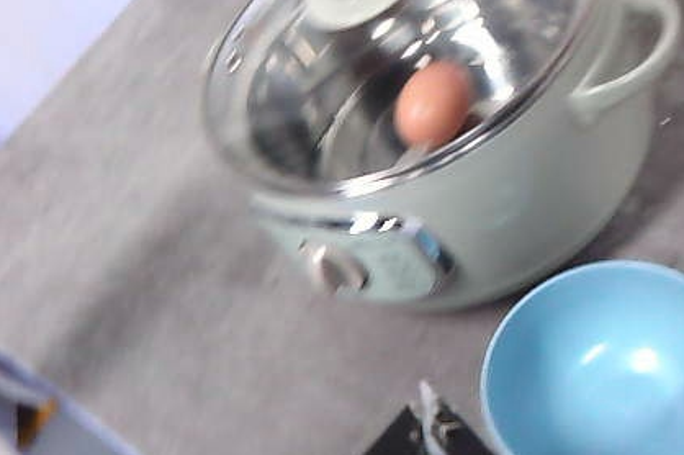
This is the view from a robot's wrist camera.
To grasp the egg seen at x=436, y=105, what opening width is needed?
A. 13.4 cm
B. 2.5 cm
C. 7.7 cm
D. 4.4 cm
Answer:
D
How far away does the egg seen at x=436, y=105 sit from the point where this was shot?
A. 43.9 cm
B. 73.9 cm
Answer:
A
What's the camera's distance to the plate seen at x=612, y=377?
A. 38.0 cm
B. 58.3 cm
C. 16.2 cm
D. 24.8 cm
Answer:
A
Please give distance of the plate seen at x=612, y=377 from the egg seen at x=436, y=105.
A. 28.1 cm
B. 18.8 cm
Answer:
B
